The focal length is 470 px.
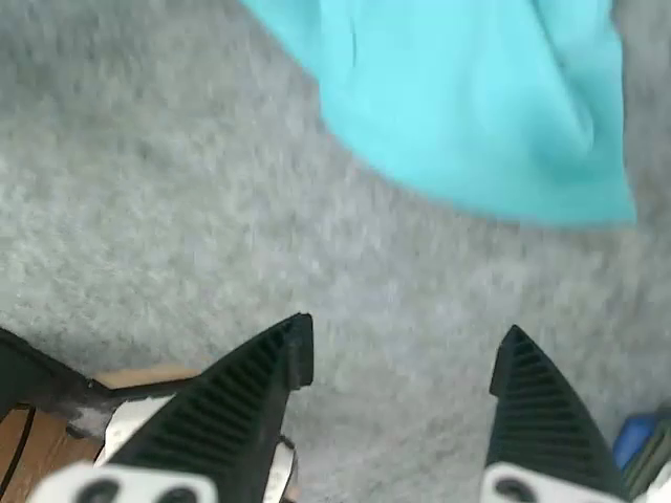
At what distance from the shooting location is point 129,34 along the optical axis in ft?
0.523

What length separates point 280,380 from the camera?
0.366 feet

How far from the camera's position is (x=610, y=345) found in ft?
0.707

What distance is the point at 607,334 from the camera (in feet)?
0.697

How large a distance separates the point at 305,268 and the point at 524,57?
0.114m

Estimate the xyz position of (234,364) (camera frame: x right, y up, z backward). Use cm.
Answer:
(-2.5, -2.5, -10.7)

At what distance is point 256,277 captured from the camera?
0.207 m

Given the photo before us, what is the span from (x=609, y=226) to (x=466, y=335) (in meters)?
0.075

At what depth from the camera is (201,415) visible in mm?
92

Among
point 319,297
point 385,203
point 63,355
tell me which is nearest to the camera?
point 385,203

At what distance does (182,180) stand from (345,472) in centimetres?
19.0

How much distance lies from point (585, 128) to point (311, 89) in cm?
9.4

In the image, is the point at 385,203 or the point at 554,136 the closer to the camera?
the point at 554,136

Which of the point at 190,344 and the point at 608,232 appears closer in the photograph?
the point at 608,232

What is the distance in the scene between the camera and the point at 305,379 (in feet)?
0.407

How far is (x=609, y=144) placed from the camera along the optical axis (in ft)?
0.543

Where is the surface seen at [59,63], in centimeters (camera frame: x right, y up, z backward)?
(-10.0, 6.6, -16.6)

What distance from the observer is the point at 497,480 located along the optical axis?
74 mm

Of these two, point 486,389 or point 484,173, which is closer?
point 484,173

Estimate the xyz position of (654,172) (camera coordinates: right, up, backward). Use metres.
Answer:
(0.113, 0.029, -0.173)

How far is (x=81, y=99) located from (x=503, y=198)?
0.521 feet

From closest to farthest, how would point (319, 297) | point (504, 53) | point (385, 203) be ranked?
point (504, 53) < point (385, 203) < point (319, 297)

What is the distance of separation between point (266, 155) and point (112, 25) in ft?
0.214
